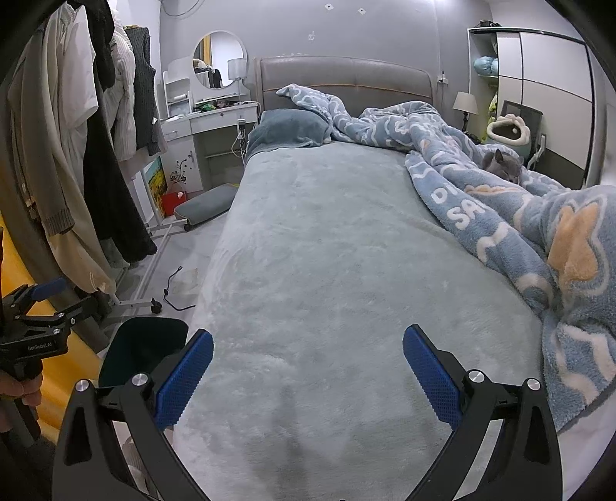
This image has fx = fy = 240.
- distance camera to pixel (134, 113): 696mm
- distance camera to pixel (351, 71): 1370mm
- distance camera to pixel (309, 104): 1121mm
